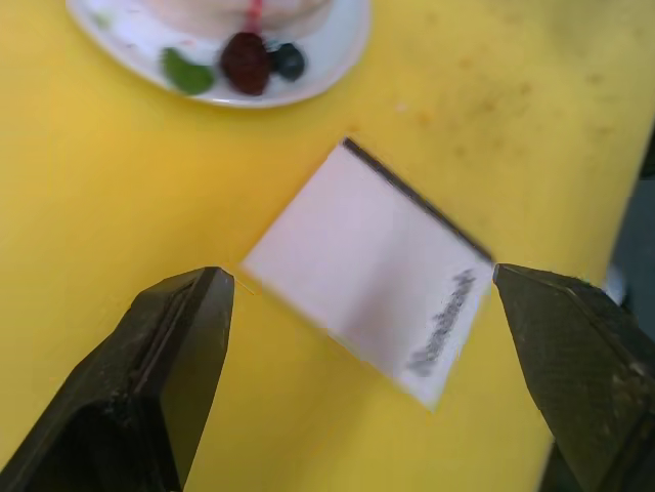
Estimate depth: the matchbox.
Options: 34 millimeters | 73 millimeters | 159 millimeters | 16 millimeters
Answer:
159 millimeters
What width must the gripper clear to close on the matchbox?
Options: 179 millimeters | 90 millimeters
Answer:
90 millimeters
